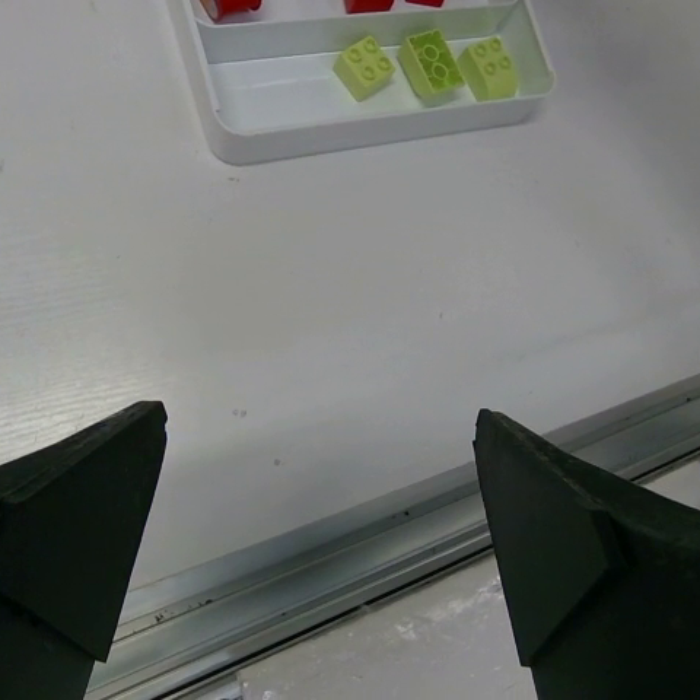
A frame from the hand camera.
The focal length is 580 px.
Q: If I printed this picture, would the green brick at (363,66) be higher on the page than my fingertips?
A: Yes.
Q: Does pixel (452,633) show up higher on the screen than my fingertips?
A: No.
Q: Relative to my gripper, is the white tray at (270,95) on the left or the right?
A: left
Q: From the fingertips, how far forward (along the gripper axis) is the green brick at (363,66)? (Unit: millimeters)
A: Around 338 mm forward.
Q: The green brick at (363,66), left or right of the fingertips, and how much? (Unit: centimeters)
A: My estimate is 2.0 cm right.
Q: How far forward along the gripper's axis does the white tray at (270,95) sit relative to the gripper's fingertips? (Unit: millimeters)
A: I'd say 319 mm.
